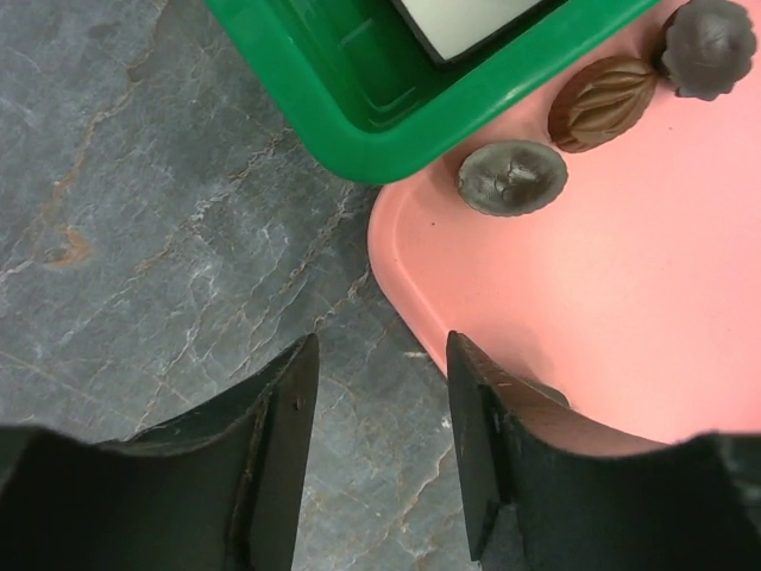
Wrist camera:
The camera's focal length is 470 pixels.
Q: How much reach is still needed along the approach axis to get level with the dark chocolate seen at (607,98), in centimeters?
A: 5.9
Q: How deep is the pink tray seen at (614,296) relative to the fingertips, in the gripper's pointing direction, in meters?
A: 0.031
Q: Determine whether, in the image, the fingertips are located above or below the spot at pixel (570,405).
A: above
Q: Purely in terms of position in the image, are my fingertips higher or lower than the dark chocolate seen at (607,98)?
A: lower
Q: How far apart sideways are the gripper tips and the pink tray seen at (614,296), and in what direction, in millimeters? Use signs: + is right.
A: 90
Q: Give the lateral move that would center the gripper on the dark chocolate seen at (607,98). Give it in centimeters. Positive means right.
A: 7.2
